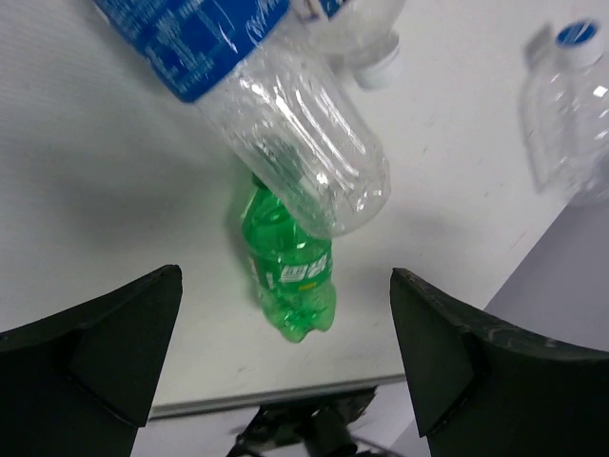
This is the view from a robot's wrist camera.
To place the green bottle at the blue label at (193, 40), the robot would have to move it horizontally to the left in the image.
Sliding the green bottle over to the blue label would move it in the image in this vertical direction: up.
Pushing the blue label to the green bottle moves it, in depth from the camera, farther
